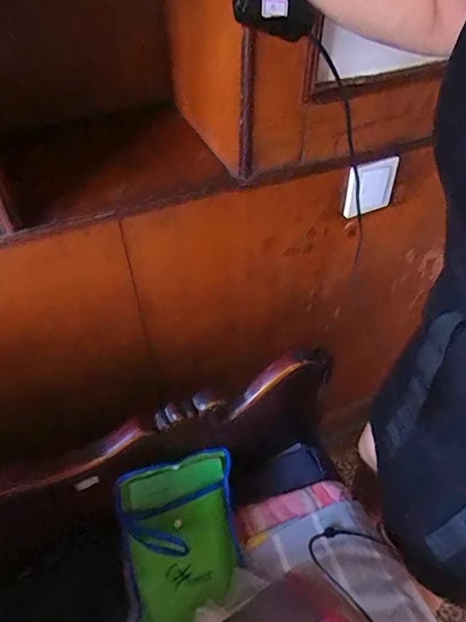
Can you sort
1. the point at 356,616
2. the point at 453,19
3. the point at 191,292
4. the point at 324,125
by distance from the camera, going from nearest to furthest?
the point at 453,19 → the point at 356,616 → the point at 324,125 → the point at 191,292

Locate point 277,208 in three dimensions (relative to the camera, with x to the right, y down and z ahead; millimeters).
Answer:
(67, -155, 688)

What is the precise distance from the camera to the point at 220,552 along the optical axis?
2.090ft

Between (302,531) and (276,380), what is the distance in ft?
0.861

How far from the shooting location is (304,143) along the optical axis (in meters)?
0.627

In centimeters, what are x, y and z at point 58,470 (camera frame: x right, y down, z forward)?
(-21.4, 19.5, 55.4)

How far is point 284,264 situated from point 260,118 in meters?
0.275

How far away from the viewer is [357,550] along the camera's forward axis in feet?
2.333

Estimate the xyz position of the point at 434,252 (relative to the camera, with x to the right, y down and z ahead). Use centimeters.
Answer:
(43.2, -12.4, 96.7)

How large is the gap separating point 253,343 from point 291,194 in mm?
313

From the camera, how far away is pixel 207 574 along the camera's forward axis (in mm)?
621

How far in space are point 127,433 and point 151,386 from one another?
0.253 meters

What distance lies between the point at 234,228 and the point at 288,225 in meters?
0.099

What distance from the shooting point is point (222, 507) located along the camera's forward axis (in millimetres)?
665

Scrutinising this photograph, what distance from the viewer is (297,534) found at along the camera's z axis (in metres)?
0.705

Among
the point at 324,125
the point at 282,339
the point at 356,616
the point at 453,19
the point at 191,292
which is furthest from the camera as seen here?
the point at 282,339

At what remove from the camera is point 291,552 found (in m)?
0.686

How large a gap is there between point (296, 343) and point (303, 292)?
12.4 centimetres

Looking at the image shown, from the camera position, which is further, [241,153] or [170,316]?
[170,316]

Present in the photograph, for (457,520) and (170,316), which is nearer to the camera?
(457,520)

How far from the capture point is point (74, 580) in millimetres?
656

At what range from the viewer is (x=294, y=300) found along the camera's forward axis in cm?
85.7

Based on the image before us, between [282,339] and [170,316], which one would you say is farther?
[282,339]
